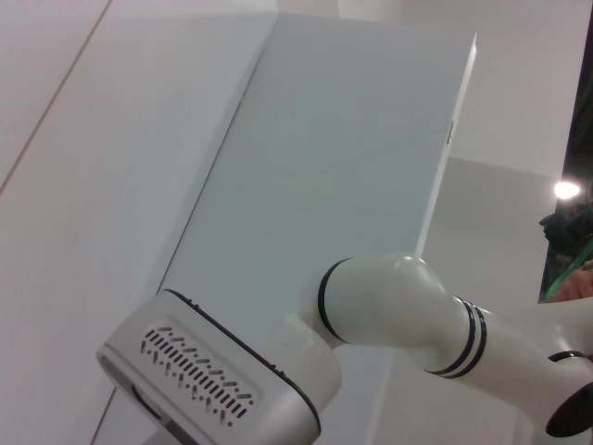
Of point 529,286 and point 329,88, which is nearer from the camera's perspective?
point 329,88

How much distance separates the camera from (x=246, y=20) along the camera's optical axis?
1073mm

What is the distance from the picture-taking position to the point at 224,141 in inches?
42.64

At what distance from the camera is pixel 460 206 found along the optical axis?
2.136 m

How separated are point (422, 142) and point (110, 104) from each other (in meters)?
0.540

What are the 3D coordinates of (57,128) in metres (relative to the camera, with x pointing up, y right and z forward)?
(0.113, -0.271, 0.664)

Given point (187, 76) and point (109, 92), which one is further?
point (187, 76)

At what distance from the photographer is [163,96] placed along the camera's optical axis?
2.830ft

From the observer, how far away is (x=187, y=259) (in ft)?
3.229

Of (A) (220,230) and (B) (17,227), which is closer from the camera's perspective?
(B) (17,227)

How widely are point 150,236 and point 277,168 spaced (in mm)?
269

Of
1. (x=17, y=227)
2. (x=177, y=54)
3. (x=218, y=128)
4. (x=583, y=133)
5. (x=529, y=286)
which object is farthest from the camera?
(x=583, y=133)

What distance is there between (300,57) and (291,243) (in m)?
0.409

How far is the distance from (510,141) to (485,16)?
65.5 centimetres

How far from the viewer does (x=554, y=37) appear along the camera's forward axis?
2.390 m

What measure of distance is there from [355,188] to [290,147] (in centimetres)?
15.2

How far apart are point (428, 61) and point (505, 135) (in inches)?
50.56

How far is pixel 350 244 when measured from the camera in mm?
947

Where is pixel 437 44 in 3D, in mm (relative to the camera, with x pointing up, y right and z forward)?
(348, 284, 1097)

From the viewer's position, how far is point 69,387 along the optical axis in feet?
2.575

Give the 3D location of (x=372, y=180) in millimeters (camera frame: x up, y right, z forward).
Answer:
(79, 145, 994)

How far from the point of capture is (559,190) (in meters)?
2.099

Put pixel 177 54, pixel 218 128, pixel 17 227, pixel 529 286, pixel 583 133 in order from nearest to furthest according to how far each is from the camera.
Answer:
pixel 17 227 < pixel 177 54 < pixel 218 128 < pixel 529 286 < pixel 583 133
